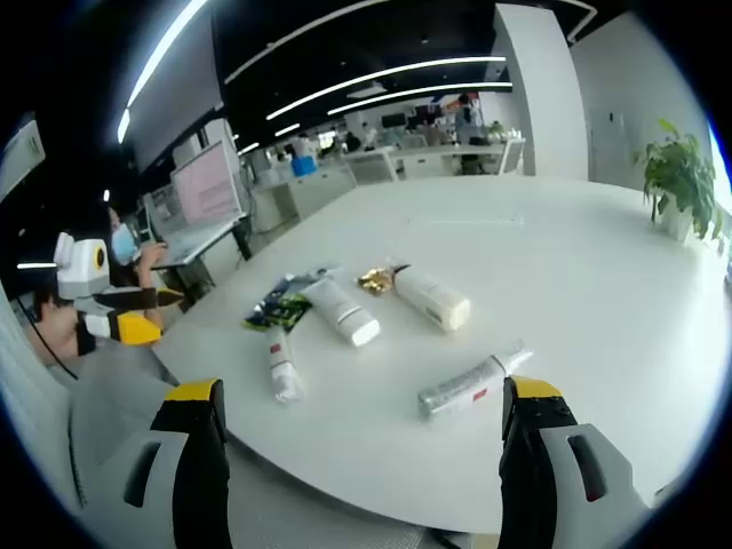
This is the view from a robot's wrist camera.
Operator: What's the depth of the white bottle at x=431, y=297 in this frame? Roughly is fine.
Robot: 29 cm
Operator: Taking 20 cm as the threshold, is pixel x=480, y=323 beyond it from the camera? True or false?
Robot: true
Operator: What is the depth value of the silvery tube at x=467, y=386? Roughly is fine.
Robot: 18 cm
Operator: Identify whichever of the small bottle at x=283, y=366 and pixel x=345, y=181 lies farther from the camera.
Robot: pixel x=345, y=181
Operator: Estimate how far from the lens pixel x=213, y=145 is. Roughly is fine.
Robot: 54 cm
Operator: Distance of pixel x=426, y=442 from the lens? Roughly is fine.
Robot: 17 cm
